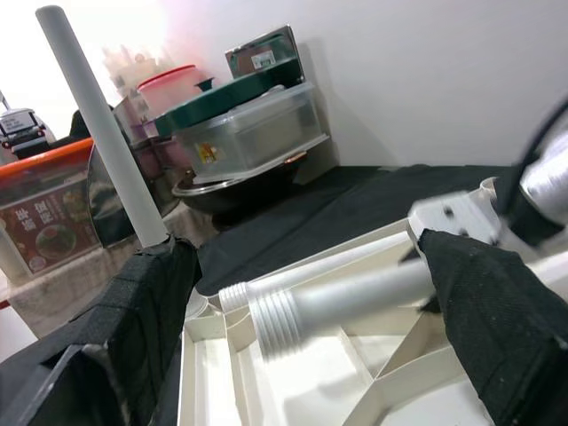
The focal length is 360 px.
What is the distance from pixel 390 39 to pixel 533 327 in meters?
0.79

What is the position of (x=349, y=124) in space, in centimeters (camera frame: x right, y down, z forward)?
(15.6, -21.9, 90.1)

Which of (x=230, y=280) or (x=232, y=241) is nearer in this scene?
(x=230, y=280)

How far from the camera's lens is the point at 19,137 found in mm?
930

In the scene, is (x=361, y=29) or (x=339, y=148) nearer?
(x=361, y=29)

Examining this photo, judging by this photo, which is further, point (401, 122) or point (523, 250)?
point (401, 122)

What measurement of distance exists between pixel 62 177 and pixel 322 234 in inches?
28.21

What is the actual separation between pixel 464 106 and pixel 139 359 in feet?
2.48

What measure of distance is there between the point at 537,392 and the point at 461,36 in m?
0.72

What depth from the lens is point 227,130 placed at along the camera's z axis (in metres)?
0.79

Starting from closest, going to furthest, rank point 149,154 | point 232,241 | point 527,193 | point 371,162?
point 527,193
point 232,241
point 371,162
point 149,154

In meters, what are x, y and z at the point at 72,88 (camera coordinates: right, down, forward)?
(-0.231, -0.134, 0.388)

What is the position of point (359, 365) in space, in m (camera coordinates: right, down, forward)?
(0.062, 0.130, 0.307)

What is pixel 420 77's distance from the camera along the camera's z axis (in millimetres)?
725

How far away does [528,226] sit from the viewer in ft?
0.80

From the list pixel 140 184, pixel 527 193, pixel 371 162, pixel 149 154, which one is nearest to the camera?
pixel 527 193

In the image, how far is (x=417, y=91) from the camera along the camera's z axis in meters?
0.74

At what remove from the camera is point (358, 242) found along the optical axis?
474 mm

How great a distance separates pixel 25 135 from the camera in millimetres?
937

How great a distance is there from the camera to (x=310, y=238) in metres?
0.62

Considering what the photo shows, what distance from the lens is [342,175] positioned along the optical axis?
888 mm

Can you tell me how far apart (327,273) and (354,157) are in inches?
21.80

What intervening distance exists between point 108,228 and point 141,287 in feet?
3.28
